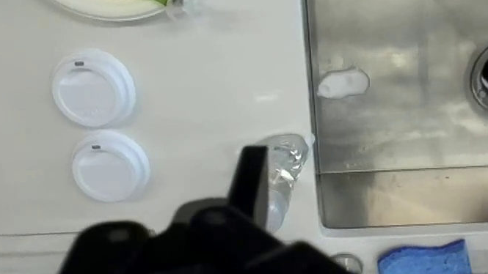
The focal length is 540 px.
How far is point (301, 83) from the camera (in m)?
0.585
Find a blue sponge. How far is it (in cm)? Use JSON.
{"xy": [413, 265], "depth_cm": 65.5}
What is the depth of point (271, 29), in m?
0.561
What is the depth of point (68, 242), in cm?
67.5
